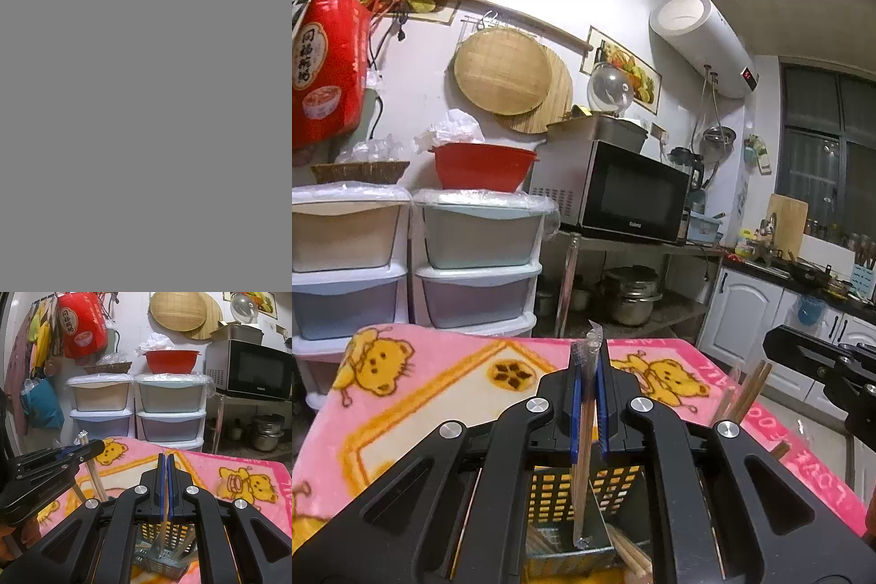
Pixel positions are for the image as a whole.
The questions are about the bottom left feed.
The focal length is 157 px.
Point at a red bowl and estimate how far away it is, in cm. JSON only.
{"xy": [171, 361], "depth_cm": 69.4}
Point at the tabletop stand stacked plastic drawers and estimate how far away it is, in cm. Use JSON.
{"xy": [169, 416], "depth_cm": 72.4}
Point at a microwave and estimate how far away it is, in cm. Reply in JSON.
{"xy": [251, 370], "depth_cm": 66.2}
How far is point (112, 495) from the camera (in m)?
0.395
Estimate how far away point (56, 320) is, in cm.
74.9
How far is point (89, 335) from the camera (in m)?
0.688
